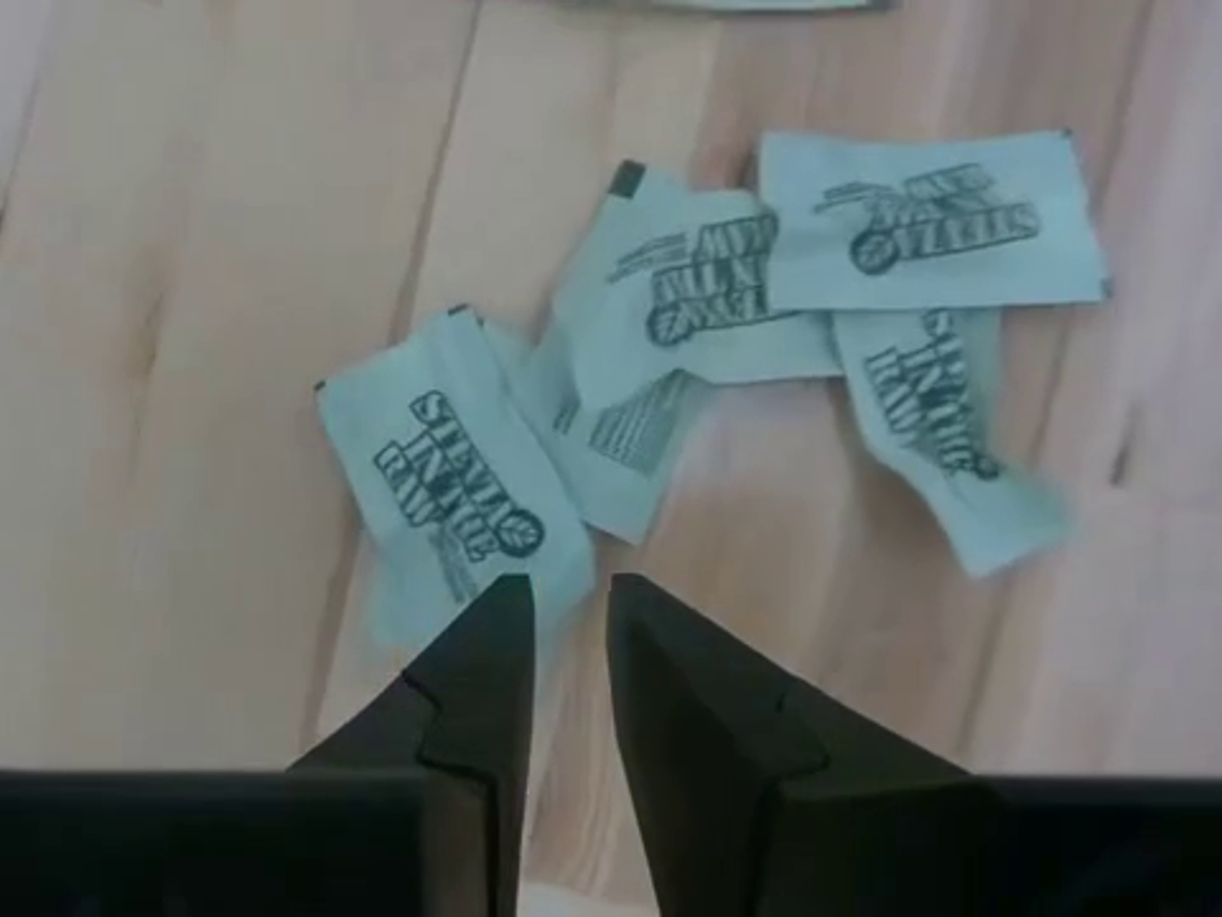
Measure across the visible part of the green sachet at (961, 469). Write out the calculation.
Physical size ≈ 4.8 cm
Edge pixels: (909, 313), (995, 569)
Size in the image = √((995 − 909)² + (569 − 313)²) = 270 px
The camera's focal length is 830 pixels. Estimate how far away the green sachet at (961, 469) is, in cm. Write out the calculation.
Distance = focal length × physical size / size in the image = 830 × 4.8 / 270 = 14.8 cm
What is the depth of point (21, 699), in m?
0.153
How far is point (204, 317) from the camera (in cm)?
15.0
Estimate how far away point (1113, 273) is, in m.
0.154
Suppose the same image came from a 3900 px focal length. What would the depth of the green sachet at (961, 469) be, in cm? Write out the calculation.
Distance = focal length × physical size / size in the image = 3900 × 4.8 / 270 = 69.3 cm
